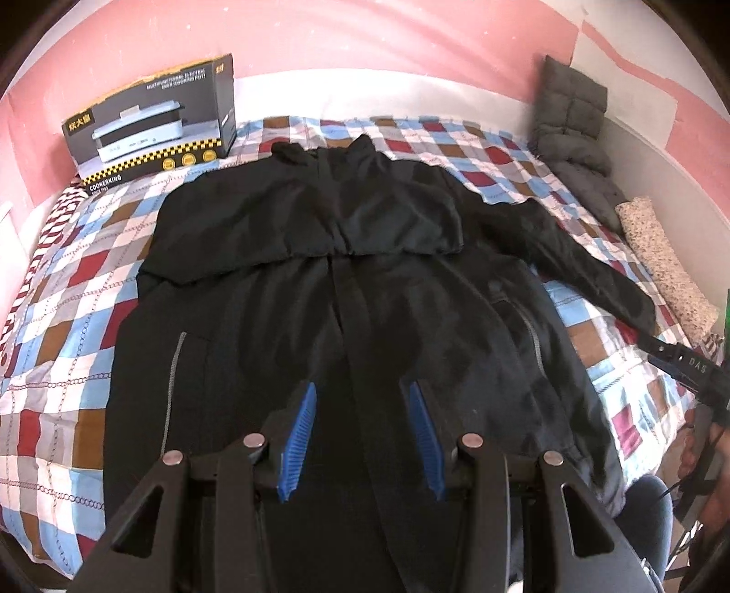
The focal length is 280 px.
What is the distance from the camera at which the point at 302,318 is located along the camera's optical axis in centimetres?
24.5

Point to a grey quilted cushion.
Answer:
(575,123)

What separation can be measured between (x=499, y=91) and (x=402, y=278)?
33.67 inches

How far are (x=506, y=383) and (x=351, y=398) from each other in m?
0.135

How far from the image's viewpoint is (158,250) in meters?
0.265

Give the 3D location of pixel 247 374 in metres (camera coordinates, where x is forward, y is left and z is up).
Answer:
(0.214, 0.093, -0.050)

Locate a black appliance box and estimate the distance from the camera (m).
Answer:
(155, 132), 0.382 m

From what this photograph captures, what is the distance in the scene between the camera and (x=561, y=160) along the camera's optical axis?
66.5 cm

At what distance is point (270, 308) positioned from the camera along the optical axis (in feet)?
0.823

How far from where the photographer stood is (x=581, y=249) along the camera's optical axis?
1.290ft

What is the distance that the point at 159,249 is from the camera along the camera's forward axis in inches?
10.48

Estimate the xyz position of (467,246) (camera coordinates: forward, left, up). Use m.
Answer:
(0.347, -0.141, 0.089)

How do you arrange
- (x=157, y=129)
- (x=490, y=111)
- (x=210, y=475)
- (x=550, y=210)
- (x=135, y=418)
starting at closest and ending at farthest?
(x=210, y=475), (x=135, y=418), (x=157, y=129), (x=550, y=210), (x=490, y=111)

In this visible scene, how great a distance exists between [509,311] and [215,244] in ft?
1.062

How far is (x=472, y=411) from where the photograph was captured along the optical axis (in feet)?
0.651

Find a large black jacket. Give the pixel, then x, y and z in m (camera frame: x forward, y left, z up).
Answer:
[347,292], at (0.268, 0.013, 0.020)

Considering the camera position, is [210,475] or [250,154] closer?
[210,475]

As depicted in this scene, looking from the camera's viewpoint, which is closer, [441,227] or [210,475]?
[210,475]

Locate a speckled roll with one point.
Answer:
(662,265)

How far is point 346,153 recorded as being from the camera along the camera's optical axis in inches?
17.19

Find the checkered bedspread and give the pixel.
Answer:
(69, 292)

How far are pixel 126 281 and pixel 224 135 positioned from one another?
398mm
